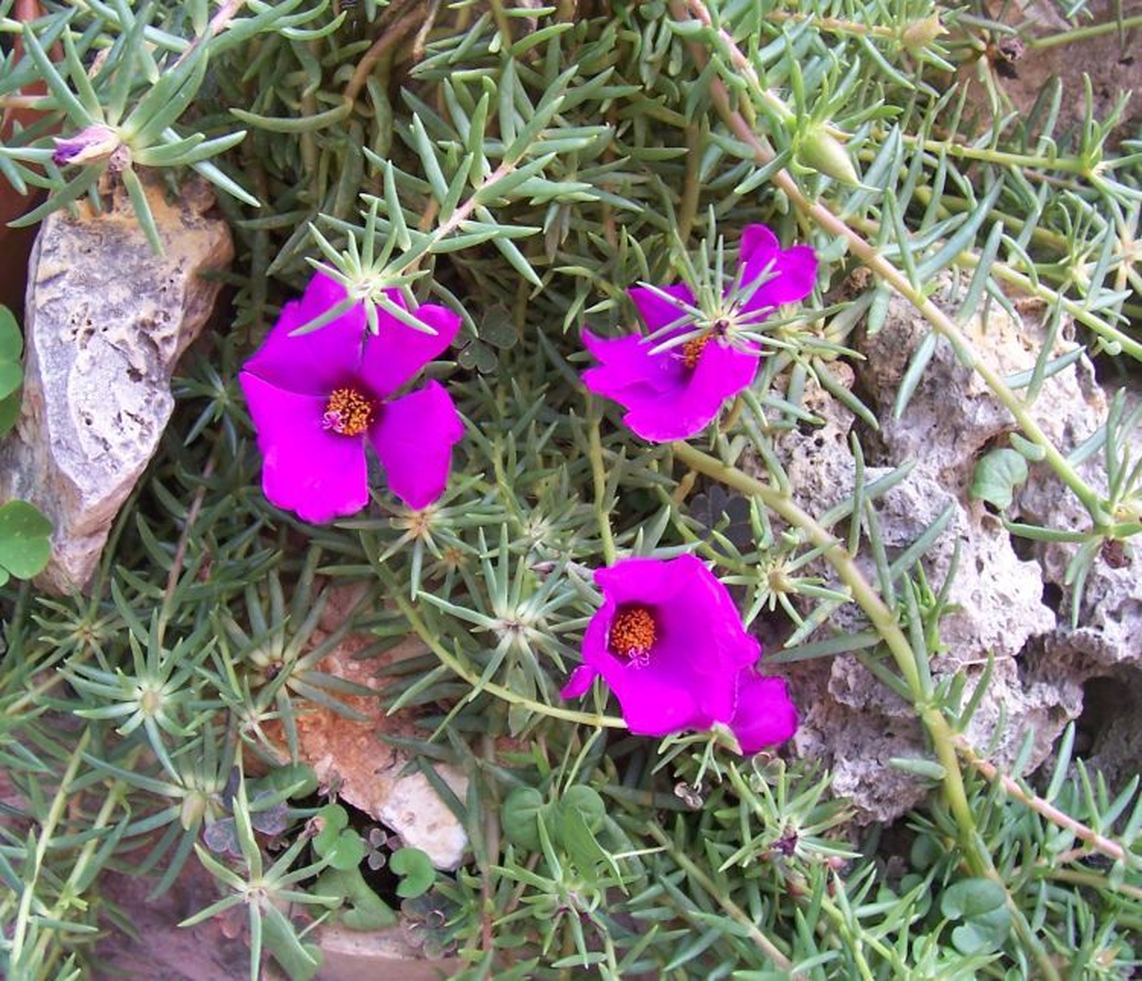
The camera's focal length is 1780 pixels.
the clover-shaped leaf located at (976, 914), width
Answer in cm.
1.6 cm
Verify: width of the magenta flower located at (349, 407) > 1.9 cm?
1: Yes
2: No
1
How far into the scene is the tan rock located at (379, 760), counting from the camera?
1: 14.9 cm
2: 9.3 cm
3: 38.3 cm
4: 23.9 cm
3
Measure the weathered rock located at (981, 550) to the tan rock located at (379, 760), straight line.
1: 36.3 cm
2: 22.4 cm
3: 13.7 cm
3
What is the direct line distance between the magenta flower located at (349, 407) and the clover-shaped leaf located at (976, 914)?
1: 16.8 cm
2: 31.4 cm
1
